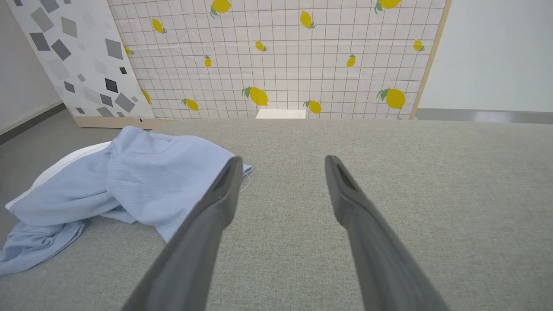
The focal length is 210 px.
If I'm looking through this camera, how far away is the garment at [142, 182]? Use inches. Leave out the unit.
9.0
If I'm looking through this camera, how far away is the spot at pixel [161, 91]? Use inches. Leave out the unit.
39.8
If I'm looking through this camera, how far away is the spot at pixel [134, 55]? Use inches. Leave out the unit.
36.0
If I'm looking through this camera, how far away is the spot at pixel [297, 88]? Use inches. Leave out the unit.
35.9
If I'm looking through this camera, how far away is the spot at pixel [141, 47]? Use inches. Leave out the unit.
35.1
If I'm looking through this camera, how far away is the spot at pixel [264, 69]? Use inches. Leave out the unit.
34.7
